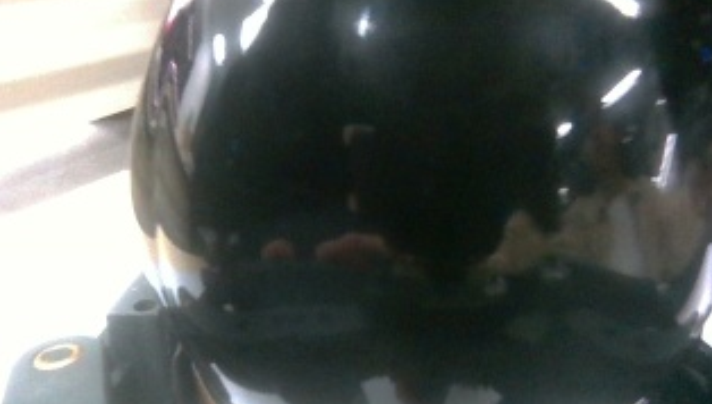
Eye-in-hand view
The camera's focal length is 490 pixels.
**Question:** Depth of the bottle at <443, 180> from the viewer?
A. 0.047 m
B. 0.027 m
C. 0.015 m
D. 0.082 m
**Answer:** A. 0.047 m

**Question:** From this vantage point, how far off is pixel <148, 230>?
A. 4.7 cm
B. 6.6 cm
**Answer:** B. 6.6 cm

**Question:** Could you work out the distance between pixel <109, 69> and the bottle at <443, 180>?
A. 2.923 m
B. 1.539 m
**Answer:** B. 1.539 m

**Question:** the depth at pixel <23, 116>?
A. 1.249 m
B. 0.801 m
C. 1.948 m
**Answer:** A. 1.249 m

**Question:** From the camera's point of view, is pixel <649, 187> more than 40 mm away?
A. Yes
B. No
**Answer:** A. Yes

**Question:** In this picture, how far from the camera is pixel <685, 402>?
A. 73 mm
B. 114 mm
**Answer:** A. 73 mm

